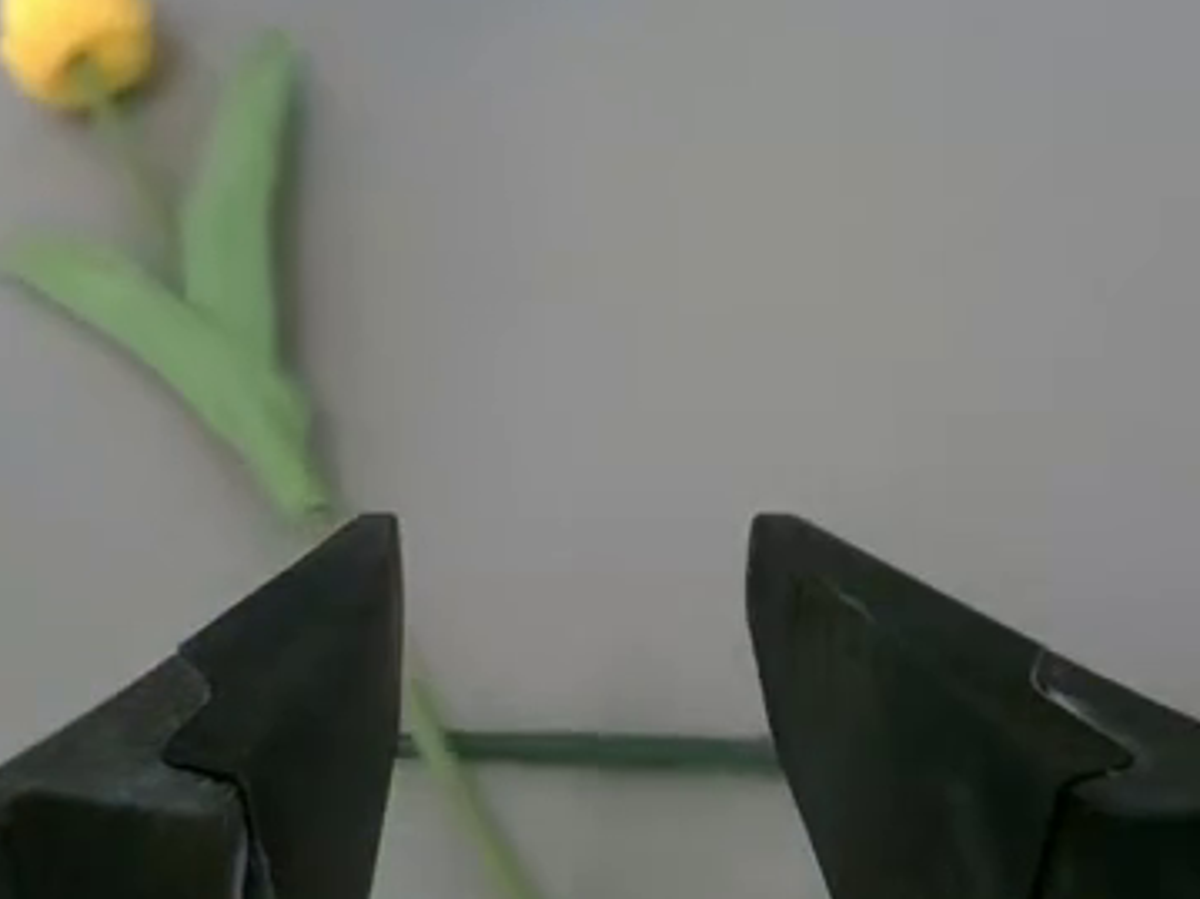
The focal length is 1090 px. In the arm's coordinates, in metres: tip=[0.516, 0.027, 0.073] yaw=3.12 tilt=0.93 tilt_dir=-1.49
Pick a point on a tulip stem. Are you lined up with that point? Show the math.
Tulip stem: pixel (272, 422)
Going straight down, the gripper lands at: (604, 737)
Gap right in the image ≈ -0.054 m
Gap up in the image ≈ 0.054 m
Image right, in the arm's axes = (cos(yaw), sin(yaw)) = (cos(3.12), sin(3.12)) = (-1.000, 0.022)
Image up, in the arm's axes = (-sin(yaw), cos(yaw)) = (-0.022, -1.000)
Move = gap right · image right + gap up · image up = -0.054 · (-1.000, 0.022) + 0.054 · (-0.022, -1.000) = (0.053, -0.055) m
Goal = tip + move = (0.516, 0.027) + (0.053, -0.055) = (0.569, -0.028) m
Length of the move = √(0.053² + (-0.055)²) = 0.076 m
Lined up (within 0.02 m)? 0.076 ≥ 0.02, so no
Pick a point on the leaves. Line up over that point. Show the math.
Leaves: pixel (198, 302)
Going straight down, the gripper lands at: (604, 737)
Gap right in the image ≈ -0.071 m
Gap up in the image ≈ 0.080 m
Image right, in the arm's axes = (cos(yaw), sin(yaw)) = (cos(3.12), sin(3.12)) = (-1.000, 0.022)
Image up, in the arm's axes = (-sin(yaw), cos(yaw)) = (-0.022, -1.000)
Move = gap right · image right + gap up · image up = -0.071 · (-1.000, 0.022) + 0.080 · (-0.022, -1.000) = (0.069, -0.082) m
Goal = tip + move = (0.516, 0.027) + (0.069, -0.082) = (0.585, -0.055) m
Length of the move = √(0.069² + (-0.082)²) = 0.107 m
Lined up before the move (within 0.02 m)? 0.107 ≥ 0.02, so no
